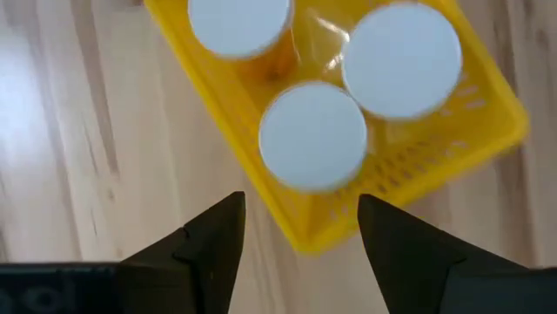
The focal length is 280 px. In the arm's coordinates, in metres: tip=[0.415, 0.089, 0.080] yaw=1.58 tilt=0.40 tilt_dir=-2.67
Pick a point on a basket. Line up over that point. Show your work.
Basket: pixel (306, 225)
Going straight down, the gripper lands at: (313, 197)
Offset right in the picture ≈ -0.002 m
Offset up in the picture ≈ -0.012 m
Picture right, in the arm's axes = (cos(yaw), sin(yaw)) = (cos(1.58), sin(1.58)) = (-0.009, 1.000)
Picture up, in the arm's axes = (-sin(yaw), cos(yaw)) = (-1.000, -0.009)
Move = offset right × picture right + offset up × picture up = -0.002 × (-0.009, 1.000) + (-0.012) × (-1.000, -0.009) = (0.012, -0.002) m
Goal = tip + move = (0.415, 0.089) + (0.012, -0.002) = (0.427, 0.087) m
Distance to move = √(0.012² + (-0.002)²) = 0.012 m
Lined up before the move (within 0.02 m)? 0.012 < 0.02, so yes
